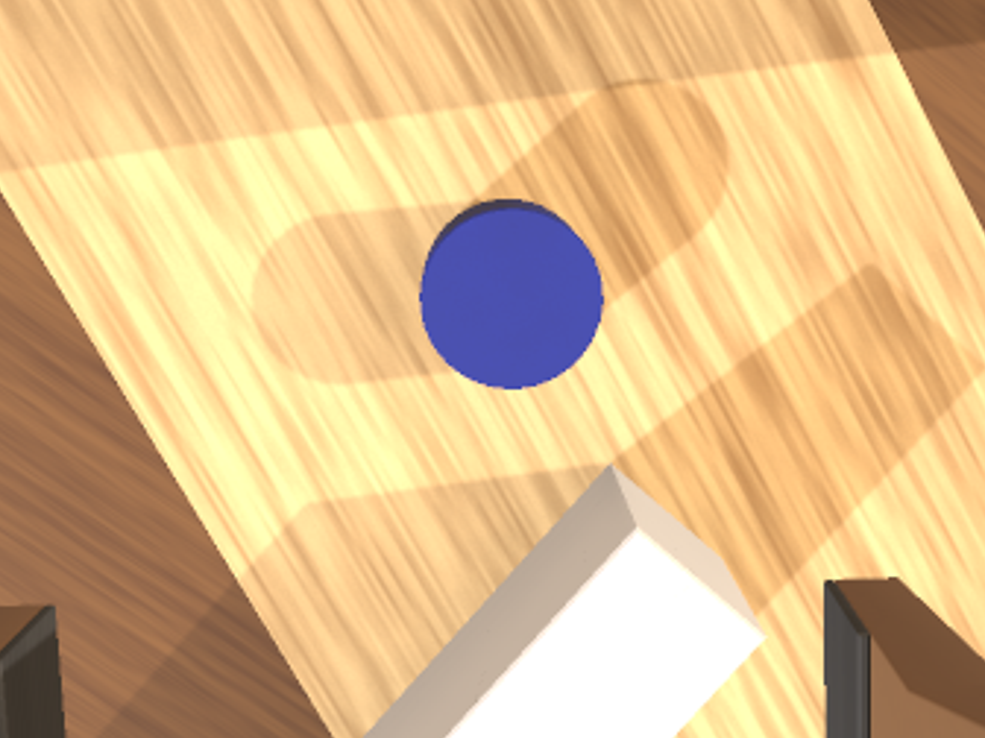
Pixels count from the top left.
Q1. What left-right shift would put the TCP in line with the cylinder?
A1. Close to 4 mm to the right.

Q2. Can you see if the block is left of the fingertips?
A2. no

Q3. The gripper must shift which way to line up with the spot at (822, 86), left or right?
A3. Confirmed: right.

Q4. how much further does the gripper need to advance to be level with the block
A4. I'd say 183 mm.

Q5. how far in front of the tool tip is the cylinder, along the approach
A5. Looks like 208 mm.

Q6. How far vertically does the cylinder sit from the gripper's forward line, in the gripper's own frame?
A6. 13 mm up in the wrist view.

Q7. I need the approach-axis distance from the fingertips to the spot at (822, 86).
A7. Roughly 243 mm ahead of the tips.

